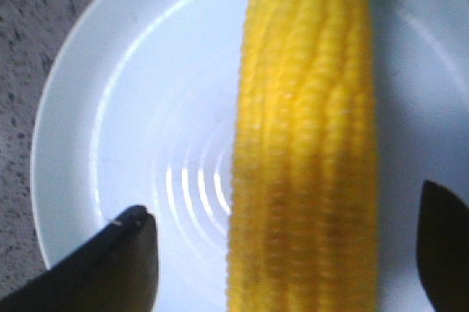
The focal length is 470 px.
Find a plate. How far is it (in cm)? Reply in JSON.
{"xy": [134, 127], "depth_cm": 19.5}
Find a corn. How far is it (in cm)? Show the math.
Pixel: (302, 248)
Edges: (238, 116), (375, 120)
Size in pixels = √((375 − 238)² + (120 − 116)²) = 137 px
Physical size ≈ 4.2 cm
Depth = focal length × physical size ÷ size in pixels = 470 × 4.2 ÷ 137 = 14.4 cm
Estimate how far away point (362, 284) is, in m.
0.136
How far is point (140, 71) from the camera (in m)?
0.193
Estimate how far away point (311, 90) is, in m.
0.139
